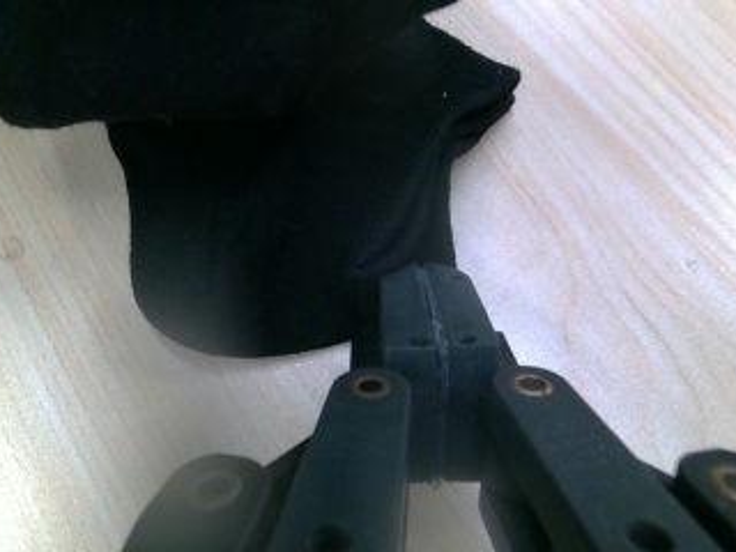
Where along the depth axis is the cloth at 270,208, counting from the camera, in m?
0.107 meters.
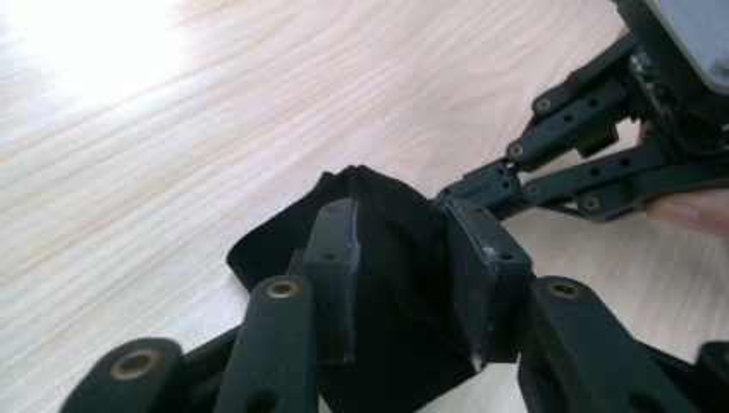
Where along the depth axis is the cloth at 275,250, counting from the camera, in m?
0.158 meters.
